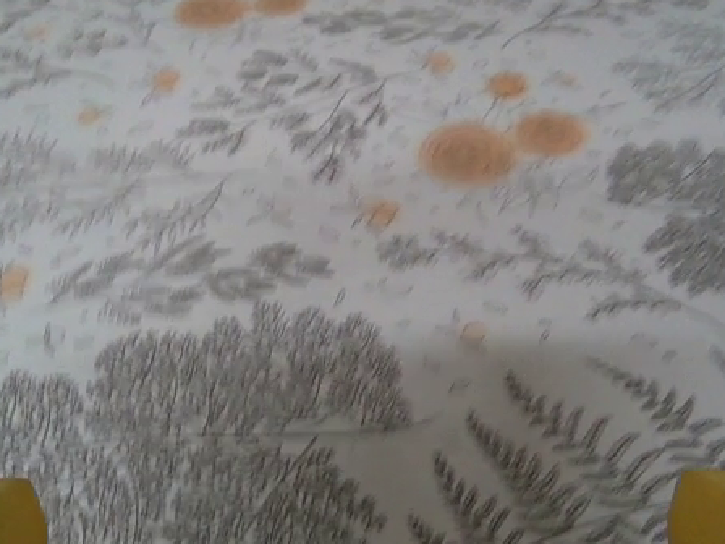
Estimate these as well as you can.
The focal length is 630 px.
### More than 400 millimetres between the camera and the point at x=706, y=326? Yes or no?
no

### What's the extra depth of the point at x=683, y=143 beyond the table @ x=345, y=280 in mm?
approx. 47 millimetres

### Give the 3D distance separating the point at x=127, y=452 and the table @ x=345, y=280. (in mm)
approx. 96 millimetres

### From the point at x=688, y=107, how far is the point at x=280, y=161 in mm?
approx. 195 millimetres

